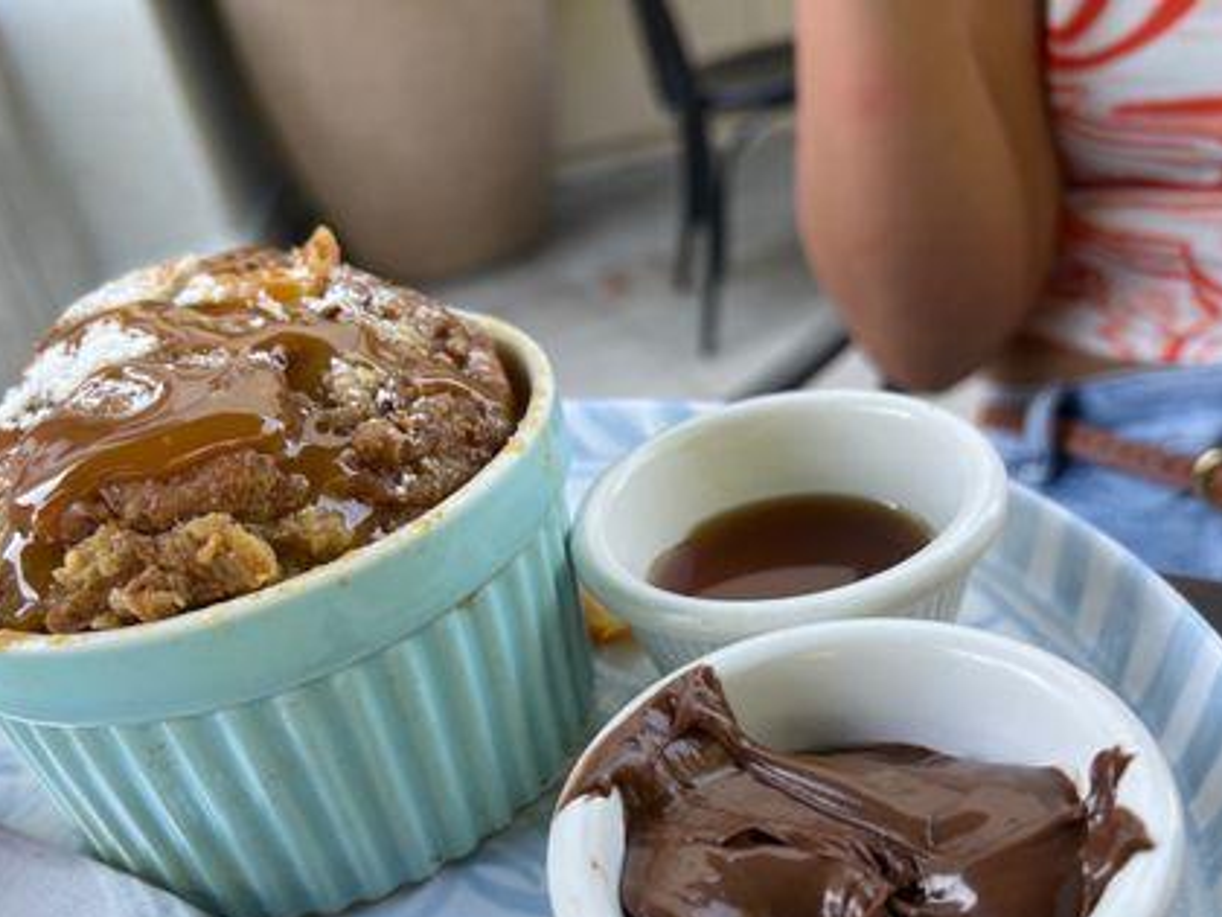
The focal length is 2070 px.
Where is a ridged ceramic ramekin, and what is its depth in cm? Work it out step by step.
Location: (309, 697)
Edges: (36, 767), (577, 627)
Apparent span = √((577 − 36)² + (767 − 627)²) = 559 px
Real span ≈ 7.6 cm
Depth = focal length × real span / apparent span = 2070 × 7.6 / 559 = 28.1 cm
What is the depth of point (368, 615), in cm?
27.1
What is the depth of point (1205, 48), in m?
0.354
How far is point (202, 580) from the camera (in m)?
0.268
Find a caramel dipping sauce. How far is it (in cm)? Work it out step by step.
Location: (789, 548)
Edges: (650, 569), (929, 528)
Apparent span = √((929 − 650)² + (569 − 528)²) = 282 px
Real span ≈ 4.3 cm
Depth = focal length × real span / apparent span = 2070 × 4.3 / 282 = 31.6 cm
